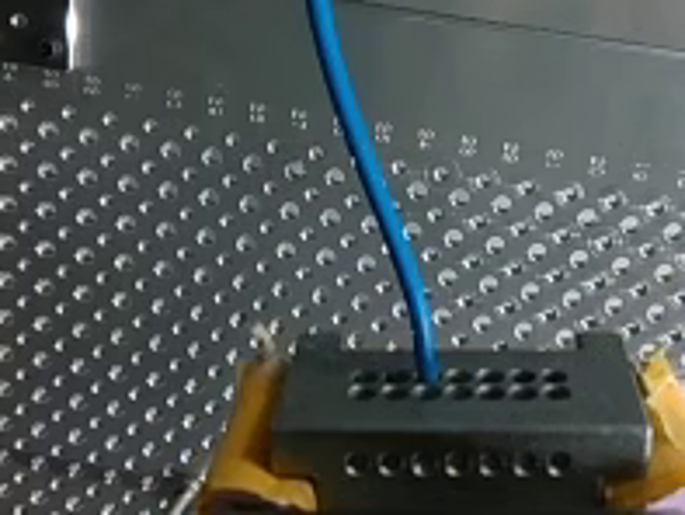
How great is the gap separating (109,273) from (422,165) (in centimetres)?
16.8

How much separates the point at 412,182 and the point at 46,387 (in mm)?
223

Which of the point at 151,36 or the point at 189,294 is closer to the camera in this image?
the point at 151,36

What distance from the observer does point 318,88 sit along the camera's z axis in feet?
1.59

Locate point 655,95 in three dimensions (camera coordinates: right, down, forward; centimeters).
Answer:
(13.8, -7.2, 45.2)

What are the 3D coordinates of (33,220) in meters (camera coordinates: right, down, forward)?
(-0.151, -0.018, 0.534)

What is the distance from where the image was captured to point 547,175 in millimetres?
473

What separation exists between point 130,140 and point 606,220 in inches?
9.01

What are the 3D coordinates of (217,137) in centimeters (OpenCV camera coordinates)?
(-5.9, -5.7, 50.1)

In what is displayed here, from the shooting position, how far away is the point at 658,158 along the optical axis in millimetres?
460

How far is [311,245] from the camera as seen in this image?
507 millimetres

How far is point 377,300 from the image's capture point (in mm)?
509

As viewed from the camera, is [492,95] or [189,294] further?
[189,294]

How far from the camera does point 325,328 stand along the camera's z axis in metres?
0.52

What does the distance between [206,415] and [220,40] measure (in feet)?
0.62

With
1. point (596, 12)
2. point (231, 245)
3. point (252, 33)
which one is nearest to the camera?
point (596, 12)

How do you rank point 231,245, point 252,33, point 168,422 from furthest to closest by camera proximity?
point 168,422, point 231,245, point 252,33

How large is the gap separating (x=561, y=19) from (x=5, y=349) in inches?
12.85

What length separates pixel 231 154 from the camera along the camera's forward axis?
502mm

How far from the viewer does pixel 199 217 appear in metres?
0.52

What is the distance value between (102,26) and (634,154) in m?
0.25

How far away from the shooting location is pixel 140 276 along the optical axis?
1.741ft

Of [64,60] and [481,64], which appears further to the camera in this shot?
[64,60]
